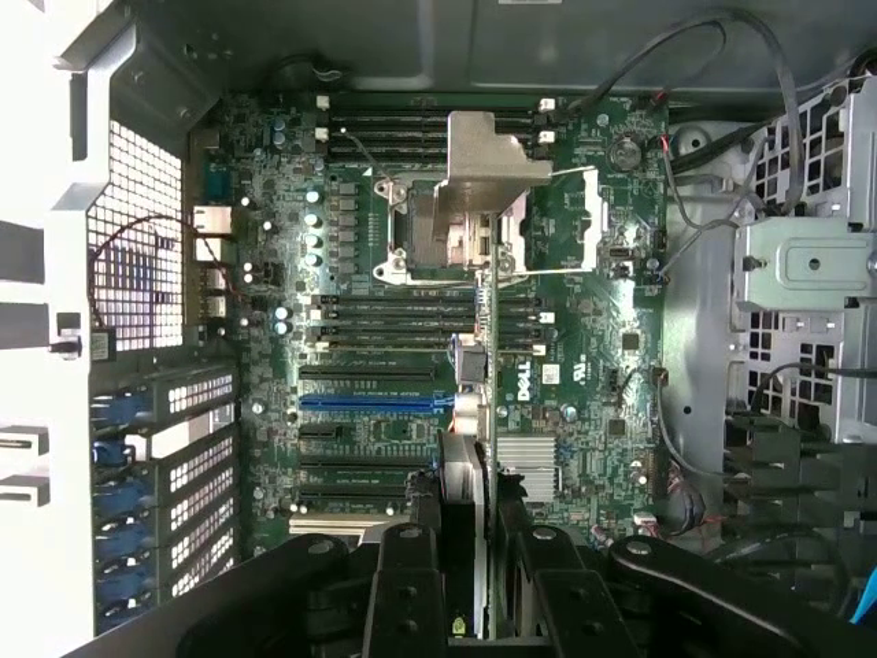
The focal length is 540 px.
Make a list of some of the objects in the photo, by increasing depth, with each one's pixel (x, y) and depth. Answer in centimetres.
blue expansion slot: [110, 501], 24.0 cm
blue expansion slot: [107, 621], 24.1 cm
blue expansion slot: [117, 542], 24.3 cm
blue expansion slot: [107, 453], 24.5 cm
blue expansion slot: [124, 409], 24.5 cm
blue expansion slot: [126, 581], 24.7 cm
black cable: [674, 30], 26.4 cm
black cable: [733, 550], 26.9 cm
blue expansion slot: [315, 402], 35.2 cm
green computer motherboard: [348, 315], 35.5 cm
black cable: [681, 165], 36.3 cm

